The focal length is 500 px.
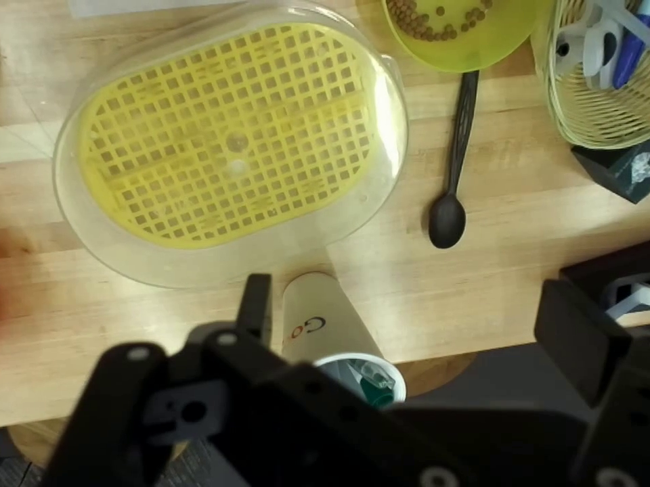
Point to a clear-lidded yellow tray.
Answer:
(228, 134)

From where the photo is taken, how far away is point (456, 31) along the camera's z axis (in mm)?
378

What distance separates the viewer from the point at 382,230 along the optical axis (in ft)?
1.472

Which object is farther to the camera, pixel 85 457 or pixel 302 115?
pixel 302 115

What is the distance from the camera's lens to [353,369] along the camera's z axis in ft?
1.229

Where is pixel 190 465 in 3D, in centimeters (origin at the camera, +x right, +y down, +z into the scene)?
(-50.3, 83.3, 185.0)

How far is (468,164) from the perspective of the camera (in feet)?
1.424

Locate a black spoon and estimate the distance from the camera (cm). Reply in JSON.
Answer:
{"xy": [451, 182], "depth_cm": 43.0}

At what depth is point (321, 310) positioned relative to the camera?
15.28 inches

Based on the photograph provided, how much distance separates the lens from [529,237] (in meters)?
0.480

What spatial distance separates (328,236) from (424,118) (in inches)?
5.02

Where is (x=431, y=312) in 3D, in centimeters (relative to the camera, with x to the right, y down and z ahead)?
(10.7, 7.0, 50.2)

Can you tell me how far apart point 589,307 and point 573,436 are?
0.194 feet

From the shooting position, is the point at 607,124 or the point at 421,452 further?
the point at 607,124

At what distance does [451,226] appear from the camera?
1.446ft

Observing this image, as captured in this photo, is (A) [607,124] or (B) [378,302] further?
(B) [378,302]

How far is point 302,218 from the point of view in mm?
415

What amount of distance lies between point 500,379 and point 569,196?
93.1 centimetres

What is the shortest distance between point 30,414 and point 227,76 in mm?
376
